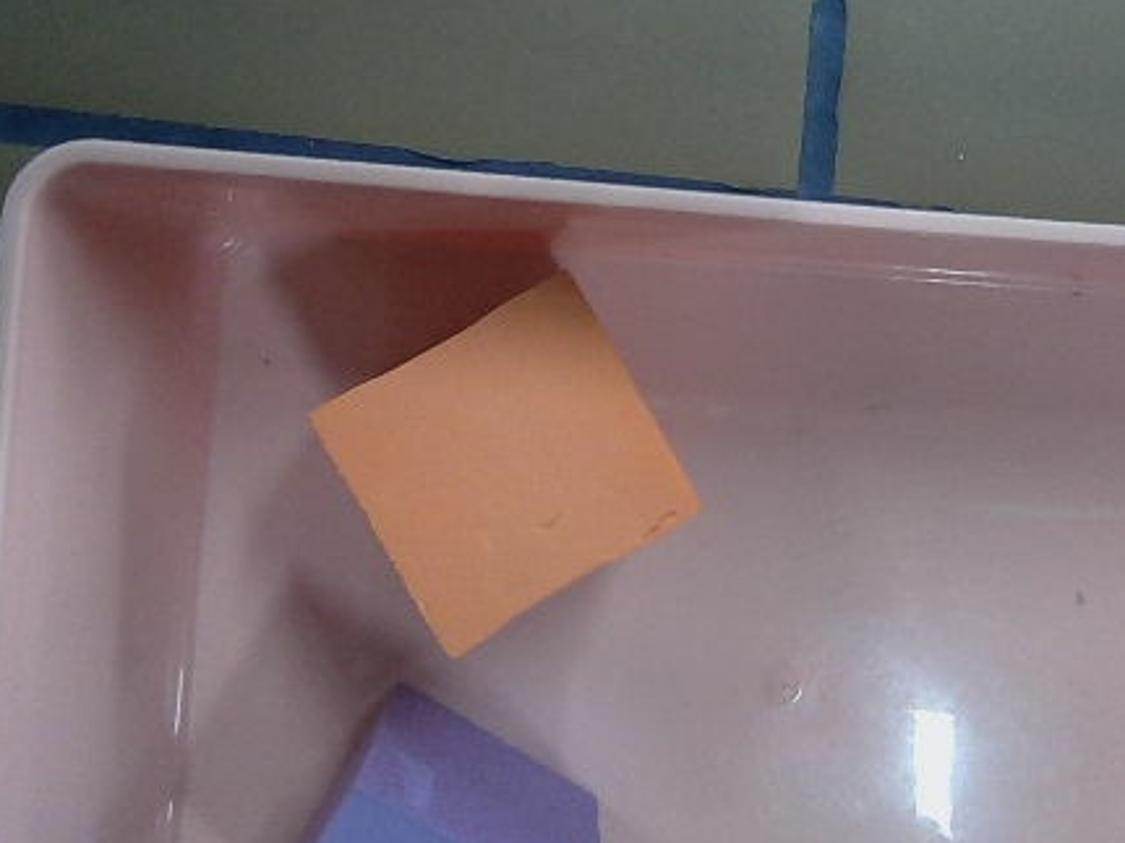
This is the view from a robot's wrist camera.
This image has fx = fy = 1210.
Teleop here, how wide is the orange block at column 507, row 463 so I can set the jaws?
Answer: Best guess: 63 millimetres.
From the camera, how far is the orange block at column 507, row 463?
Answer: Approximately 261 millimetres.
